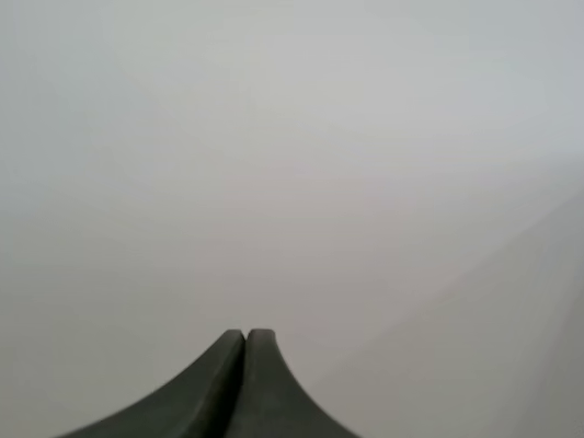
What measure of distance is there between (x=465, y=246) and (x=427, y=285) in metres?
0.054

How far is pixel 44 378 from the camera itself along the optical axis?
1.261 feet

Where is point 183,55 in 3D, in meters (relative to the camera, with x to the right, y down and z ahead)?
(-0.094, -0.142, 0.373)

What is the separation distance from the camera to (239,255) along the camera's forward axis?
1.288 feet

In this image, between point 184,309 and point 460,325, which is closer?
point 184,309

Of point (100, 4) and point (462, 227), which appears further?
point (462, 227)

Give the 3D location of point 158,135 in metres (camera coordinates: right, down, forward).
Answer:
(-0.117, -0.074, 0.376)

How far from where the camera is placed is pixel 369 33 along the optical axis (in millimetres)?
394

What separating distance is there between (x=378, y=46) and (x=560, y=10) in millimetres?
190

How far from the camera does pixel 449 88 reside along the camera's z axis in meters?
0.408

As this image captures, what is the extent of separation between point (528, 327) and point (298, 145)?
0.309 m

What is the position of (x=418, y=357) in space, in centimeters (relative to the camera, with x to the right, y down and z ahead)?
(12.8, 14.1, 42.6)

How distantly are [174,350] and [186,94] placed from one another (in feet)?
0.769

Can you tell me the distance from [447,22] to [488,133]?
0.368ft

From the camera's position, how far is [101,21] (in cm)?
36.2

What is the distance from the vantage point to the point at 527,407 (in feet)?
1.471

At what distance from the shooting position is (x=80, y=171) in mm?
369

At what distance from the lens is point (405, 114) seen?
40.4 centimetres

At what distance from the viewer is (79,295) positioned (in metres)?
0.379

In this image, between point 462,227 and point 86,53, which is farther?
point 462,227

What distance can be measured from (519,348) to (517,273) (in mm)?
83
